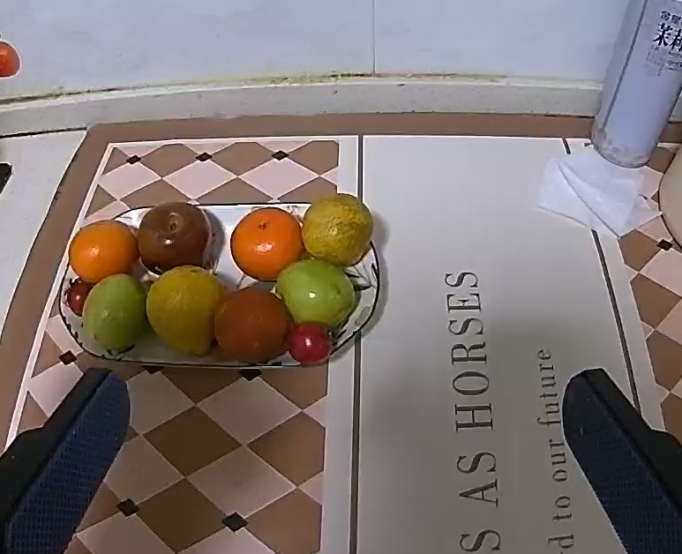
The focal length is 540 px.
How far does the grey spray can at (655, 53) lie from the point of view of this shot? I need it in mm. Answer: It's about 408 millimeters away.
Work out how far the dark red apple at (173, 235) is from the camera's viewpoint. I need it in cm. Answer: 42.3 centimeters, roughly.
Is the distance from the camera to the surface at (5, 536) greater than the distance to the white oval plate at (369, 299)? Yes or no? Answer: No.
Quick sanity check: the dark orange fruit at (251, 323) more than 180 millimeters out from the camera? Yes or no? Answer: Yes.
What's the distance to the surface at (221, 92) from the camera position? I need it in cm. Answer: Approximately 55.9 centimeters.
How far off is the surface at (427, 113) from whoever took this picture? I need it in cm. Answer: Maybe 57.8 centimeters.
